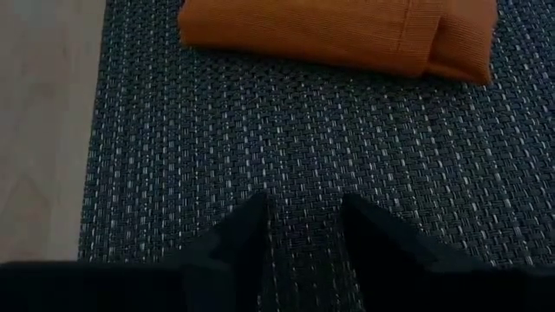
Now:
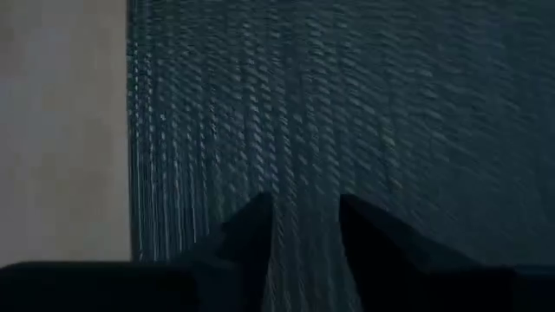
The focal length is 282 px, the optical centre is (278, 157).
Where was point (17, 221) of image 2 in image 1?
out of view
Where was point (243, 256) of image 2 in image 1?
on the gripper
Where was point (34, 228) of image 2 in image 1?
out of view
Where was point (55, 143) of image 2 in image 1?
out of view
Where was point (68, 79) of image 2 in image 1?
out of view
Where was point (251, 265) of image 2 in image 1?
on the gripper
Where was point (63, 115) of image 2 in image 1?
out of view
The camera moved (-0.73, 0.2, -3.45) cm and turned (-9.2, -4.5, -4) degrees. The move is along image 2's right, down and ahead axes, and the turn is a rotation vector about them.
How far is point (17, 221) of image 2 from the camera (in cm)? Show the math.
In image 1: out of view, so can't triangulate
Depth by eye: about 15.6 cm
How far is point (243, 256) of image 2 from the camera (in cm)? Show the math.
In image 1: it moves with the camera, so can't triangulate
Depth by eye: about 6.1 cm
